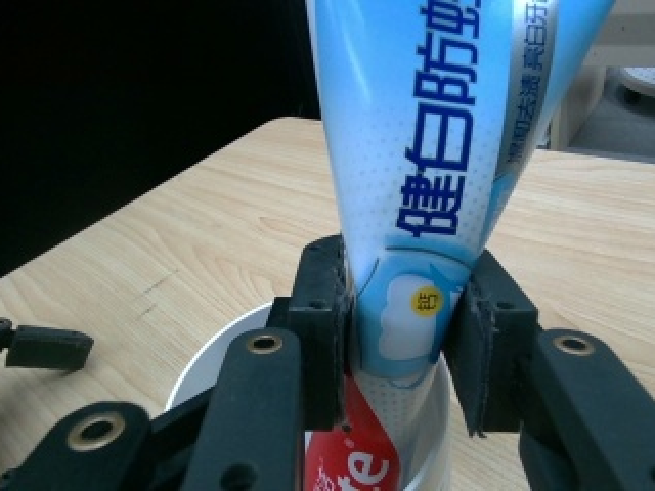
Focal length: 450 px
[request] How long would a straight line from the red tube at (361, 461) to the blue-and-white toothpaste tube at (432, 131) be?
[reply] 6.8 cm
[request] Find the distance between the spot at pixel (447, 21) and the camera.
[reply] 6.4 cm
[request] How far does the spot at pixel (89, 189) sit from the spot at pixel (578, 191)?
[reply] 126.0 cm
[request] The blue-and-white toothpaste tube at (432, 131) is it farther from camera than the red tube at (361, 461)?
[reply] No
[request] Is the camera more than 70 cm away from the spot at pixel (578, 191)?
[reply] No
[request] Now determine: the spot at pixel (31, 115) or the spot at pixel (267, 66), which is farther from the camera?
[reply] The spot at pixel (267, 66)
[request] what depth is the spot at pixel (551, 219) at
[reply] 29.6 cm
